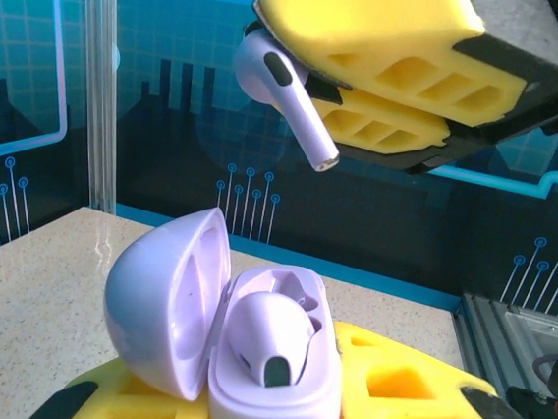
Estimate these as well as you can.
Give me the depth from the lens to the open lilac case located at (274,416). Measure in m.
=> 0.048 meters
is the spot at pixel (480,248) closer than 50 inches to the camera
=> Yes
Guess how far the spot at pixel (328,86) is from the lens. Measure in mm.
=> 87 millimeters
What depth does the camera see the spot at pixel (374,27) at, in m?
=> 0.070 meters
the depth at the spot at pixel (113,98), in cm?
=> 71.4 centimeters
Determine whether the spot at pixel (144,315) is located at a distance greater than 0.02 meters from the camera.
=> Yes
